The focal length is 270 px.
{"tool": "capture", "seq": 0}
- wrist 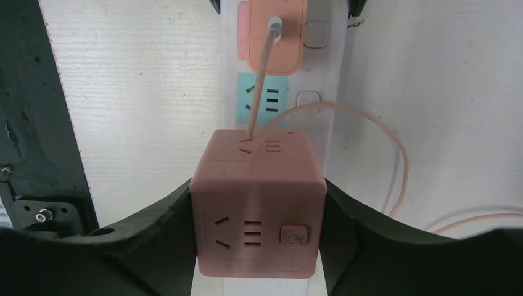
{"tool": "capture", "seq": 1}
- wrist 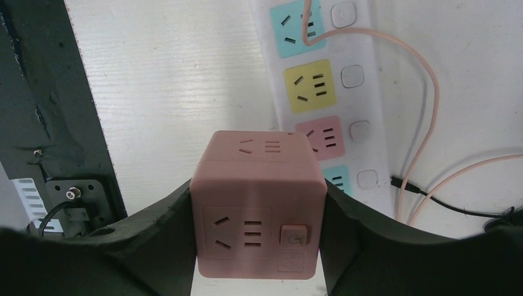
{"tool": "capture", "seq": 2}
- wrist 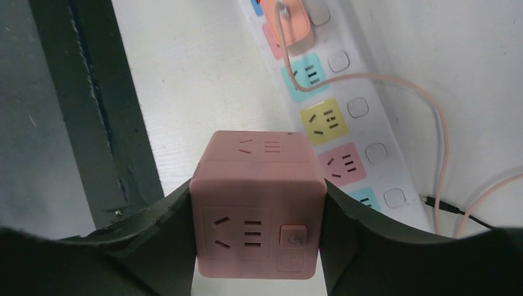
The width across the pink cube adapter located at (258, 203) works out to 55 millimeters.
